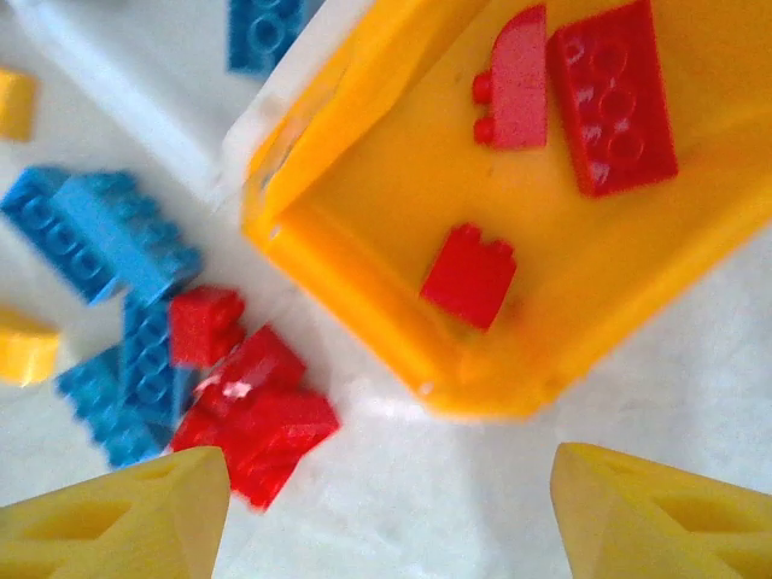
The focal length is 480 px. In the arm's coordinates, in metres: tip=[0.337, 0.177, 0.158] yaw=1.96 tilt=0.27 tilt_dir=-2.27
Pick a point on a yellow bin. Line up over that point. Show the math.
Yellow bin: pixel (363, 180)
Spot straight below the gripper: (421, 308)
Gap right in the picture ≈ -0.027 m
Gap up in the picture ≈ 0.056 m
Picture right, in the arm's axes = (cos(yaw), sin(yaw)) = (cos(1.96), sin(1.96)) = (-0.379, 0.925)
Picture up, in the arm's axes = (-sin(yaw), cos(yaw)) = (-0.925, -0.379)
Move = gap right × picture right + gap up × picture up = -0.027 × (-0.379, 0.925) + 0.056 × (-0.925, -0.379) = (-0.042, -0.046) m
Goal = tip + move = (0.337, 0.177) + (-0.042, -0.046) = (0.295, 0.131) m
Length of the move = √((-0.042)² + (-0.046)²) = 0.062 m
Already lined up (within 0.02 m)? 0.062 ≥ 0.02, so no
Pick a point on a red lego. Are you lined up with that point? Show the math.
Red lego: pixel (513, 87)
Spot straight below the gripper: (421, 308)
Gap right in the picture ≈ 0.035 m
Gap up in the picture ≈ 0.090 m
Picture right, in the arm's axes = (cos(yaw), sin(yaw)) = (cos(1.96), sin(1.96)) = (-0.379, 0.925)
Picture up, in the arm's axes = (-sin(yaw), cos(yaw)) = (-0.925, -0.379)
Move = gap right × picture right + gap up × picture up = 0.035 × (-0.379, 0.925) + 0.090 × (-0.925, -0.379) = (-0.097, -0.002) m
Goal = tip + move = (0.337, 0.177) + (-0.097, -0.002) = (0.240, 0.175) m
Length of the move = √((-0.097)² + (-0.002)²) = 0.097 m
Lined up (within 0.02 m)? 0.097 ≥ 0.02, so no
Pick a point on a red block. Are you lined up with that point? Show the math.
Red block: pixel (601, 57)
Spot straight below the gripper: (421, 308)
Gap right in the picture ≈ 0.066 m
Gap up in the picture ≈ 0.098 m
Picture right, in the arm's axes = (cos(yaw), sin(yaw)) = (cos(1.96), sin(1.96)) = (-0.379, 0.925)
Picture up, in the arm's axes = (-sin(yaw), cos(yaw)) = (-0.925, -0.379)
Move = gap right × picture right + gap up × picture up = 0.066 × (-0.379, 0.925) + 0.098 × (-0.925, -0.379) = (-0.116, 0.024) m
Goal = tip + move = (0.337, 0.177) + (-0.116, 0.024) = (0.221, 0.201) m
Length of the move = √((-0.116)² + 0.024²) = 0.118 m
Lined up (within 0.02 m)? 0.118 ≥ 0.02, so no
